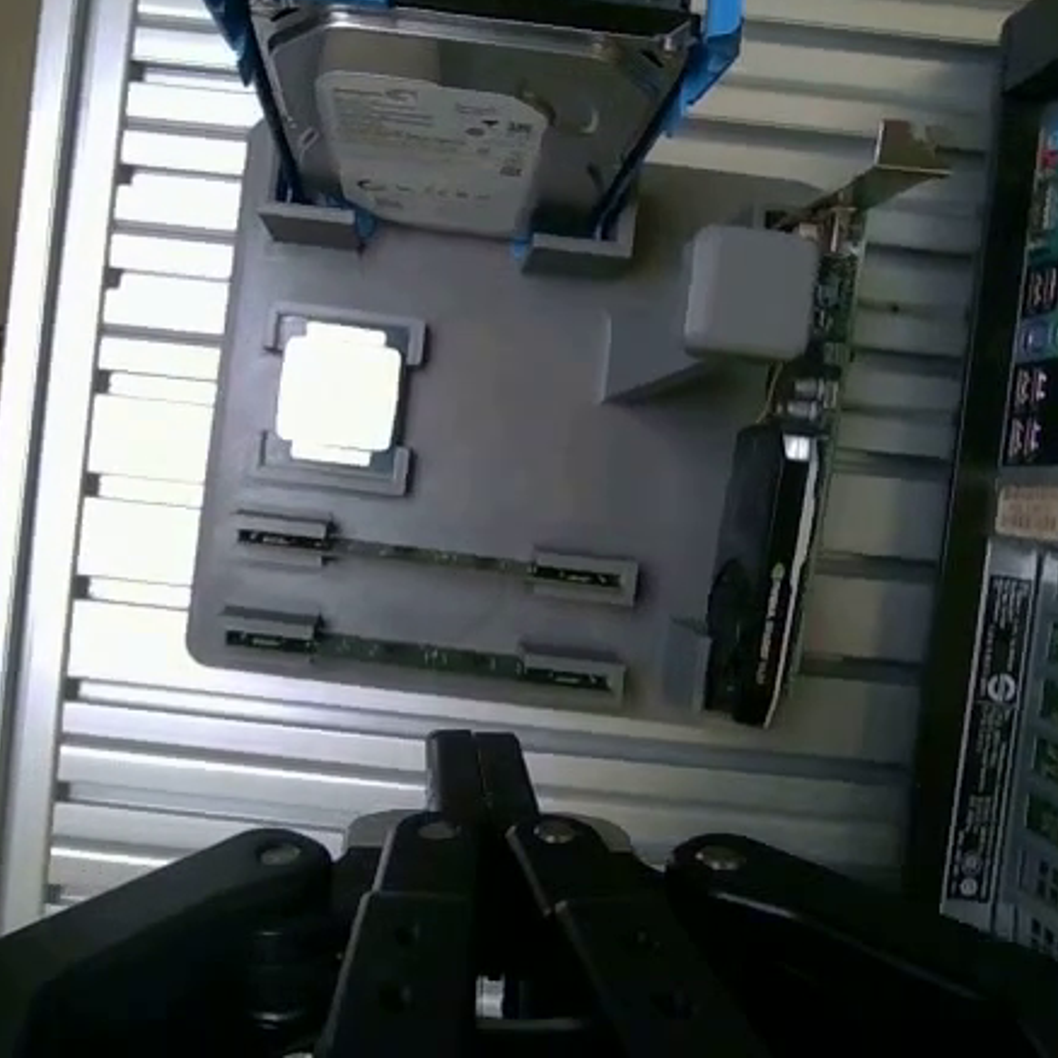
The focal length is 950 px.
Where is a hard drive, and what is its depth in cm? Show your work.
Pixel: (460, 90)
Edge pixels: (236, 50), (681, 109)
Apparent size = √((681 − 236)² + (109 − 50)²) = 449 px
Physical size ≈ 10.9 cm
Distance = focal length × physical size ÷ apparent size = 950 × 10.9 ÷ 449 = 23.1 cm
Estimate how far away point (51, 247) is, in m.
0.36
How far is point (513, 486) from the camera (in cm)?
35.2
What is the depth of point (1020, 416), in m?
0.33
